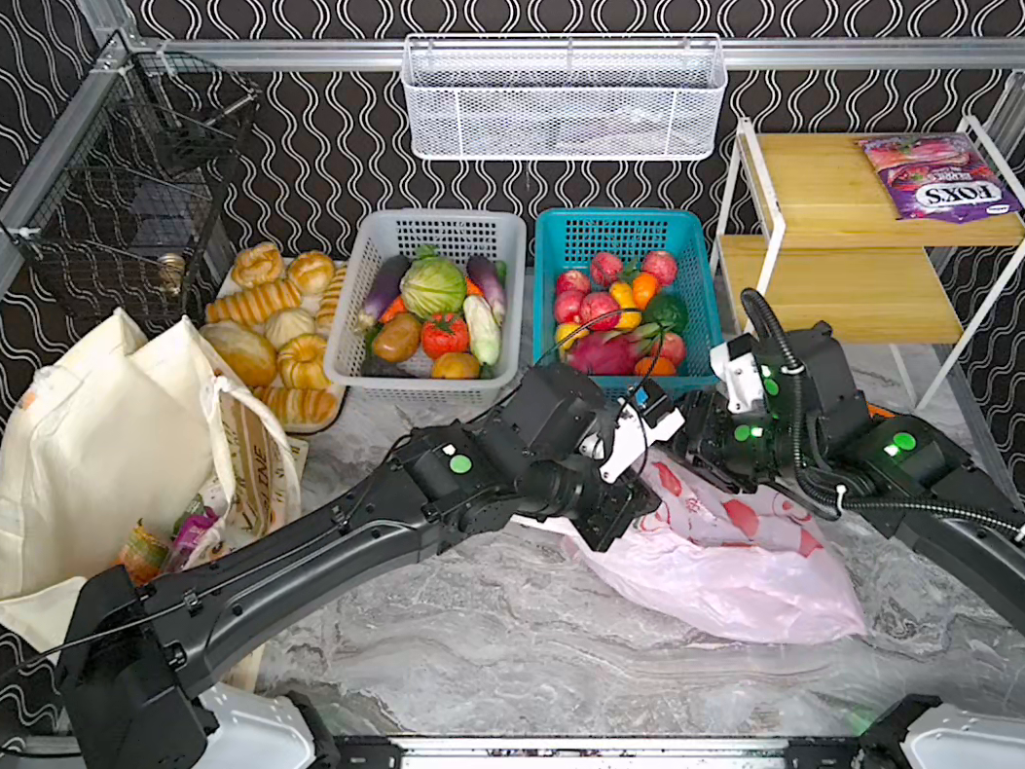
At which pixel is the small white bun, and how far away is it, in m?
(282, 325), 1.097 m
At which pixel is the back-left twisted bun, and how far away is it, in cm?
(256, 264), 118.5 cm
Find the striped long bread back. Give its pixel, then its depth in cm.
(248, 307), 113.1 cm
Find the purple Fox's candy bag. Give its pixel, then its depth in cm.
(933, 176), 82.0 cm
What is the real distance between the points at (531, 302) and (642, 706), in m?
0.538
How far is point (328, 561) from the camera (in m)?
0.464
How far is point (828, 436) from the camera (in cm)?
56.8
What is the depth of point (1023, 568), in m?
0.466
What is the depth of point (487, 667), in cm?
83.8
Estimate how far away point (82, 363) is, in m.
0.761
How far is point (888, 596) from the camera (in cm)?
89.3
